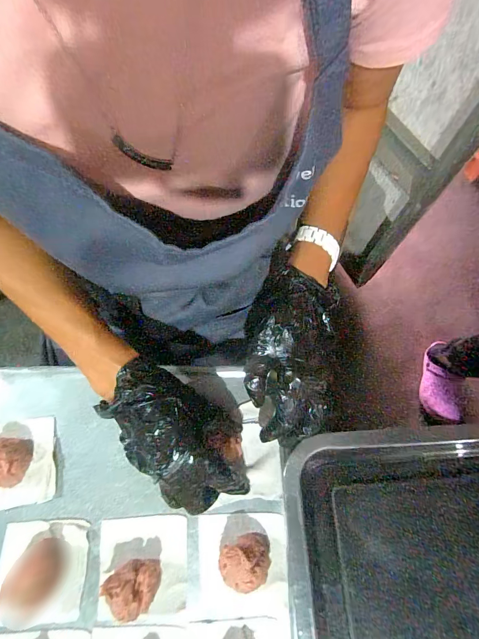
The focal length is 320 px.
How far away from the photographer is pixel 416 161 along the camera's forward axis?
72.2 cm

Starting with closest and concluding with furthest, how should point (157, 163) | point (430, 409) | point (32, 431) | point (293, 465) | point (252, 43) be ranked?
point (252, 43) → point (157, 163) → point (293, 465) → point (32, 431) → point (430, 409)

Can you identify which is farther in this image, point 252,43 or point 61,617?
point 61,617

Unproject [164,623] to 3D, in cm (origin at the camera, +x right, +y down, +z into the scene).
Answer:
(-6.6, 26.9, 28.6)

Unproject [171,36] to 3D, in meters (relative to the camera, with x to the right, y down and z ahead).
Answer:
(-0.029, -0.123, 0.141)

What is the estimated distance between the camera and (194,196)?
20.6 cm

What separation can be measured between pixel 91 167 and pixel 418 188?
2.515 feet

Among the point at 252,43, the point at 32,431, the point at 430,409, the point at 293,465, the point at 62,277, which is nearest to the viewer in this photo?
the point at 252,43

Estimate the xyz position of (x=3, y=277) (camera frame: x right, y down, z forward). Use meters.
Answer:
(-0.194, -0.034, 0.267)

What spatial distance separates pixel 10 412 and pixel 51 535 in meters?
0.13

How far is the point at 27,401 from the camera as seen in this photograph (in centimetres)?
34.5

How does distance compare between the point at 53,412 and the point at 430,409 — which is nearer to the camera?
the point at 53,412

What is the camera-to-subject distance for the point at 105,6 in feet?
0.43

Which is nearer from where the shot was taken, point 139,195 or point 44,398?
point 139,195

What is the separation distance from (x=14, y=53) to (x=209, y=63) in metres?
0.08

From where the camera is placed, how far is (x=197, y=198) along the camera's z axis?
0.21 meters

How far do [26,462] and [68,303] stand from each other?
17.3cm

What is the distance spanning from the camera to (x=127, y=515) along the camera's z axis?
31.5cm

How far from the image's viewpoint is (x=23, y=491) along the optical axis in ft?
1.04

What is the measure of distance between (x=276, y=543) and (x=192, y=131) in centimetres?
34.2

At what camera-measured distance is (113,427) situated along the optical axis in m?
0.34

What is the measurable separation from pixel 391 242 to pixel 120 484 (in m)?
0.82

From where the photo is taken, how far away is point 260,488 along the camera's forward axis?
1.050 feet
